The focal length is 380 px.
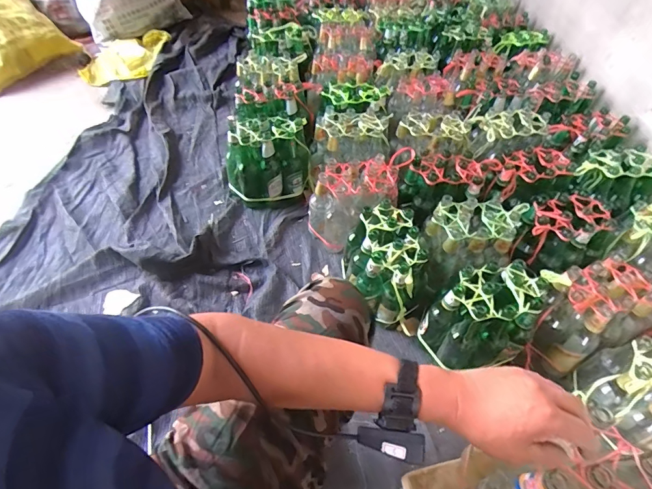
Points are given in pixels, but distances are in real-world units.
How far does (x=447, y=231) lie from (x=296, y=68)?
0.942 meters

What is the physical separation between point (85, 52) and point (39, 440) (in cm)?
188.6

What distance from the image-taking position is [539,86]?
4.702 feet

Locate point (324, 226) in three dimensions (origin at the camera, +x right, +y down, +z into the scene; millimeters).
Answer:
(-6, -58, 1218)

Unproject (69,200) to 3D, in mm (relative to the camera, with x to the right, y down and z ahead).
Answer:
(-828, -142, 1215)

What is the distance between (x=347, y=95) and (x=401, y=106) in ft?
0.814

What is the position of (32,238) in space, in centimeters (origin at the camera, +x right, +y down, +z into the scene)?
(-87.3, -1.8, 111.9)

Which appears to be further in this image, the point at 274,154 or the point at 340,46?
the point at 340,46

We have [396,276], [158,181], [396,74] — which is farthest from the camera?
[396,74]

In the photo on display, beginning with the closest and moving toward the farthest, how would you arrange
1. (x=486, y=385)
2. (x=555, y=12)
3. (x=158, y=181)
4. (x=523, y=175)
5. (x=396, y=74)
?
(x=486, y=385) → (x=523, y=175) → (x=158, y=181) → (x=396, y=74) → (x=555, y=12)

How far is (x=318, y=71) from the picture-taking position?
1522 mm

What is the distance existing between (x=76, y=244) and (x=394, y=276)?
37.55 inches

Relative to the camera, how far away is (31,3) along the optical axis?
1.423 meters

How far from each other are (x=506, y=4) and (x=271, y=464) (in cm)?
238.9

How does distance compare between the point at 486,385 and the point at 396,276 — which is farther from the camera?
the point at 396,276

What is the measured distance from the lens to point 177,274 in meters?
1.118

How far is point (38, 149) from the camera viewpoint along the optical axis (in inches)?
49.32

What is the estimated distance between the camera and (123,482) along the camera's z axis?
0.802ft

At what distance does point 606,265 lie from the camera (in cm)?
92.2

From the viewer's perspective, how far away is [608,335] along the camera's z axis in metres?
0.910

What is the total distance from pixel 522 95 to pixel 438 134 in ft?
1.582

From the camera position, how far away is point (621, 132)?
127.4 centimetres

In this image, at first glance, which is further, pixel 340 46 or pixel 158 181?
pixel 340 46
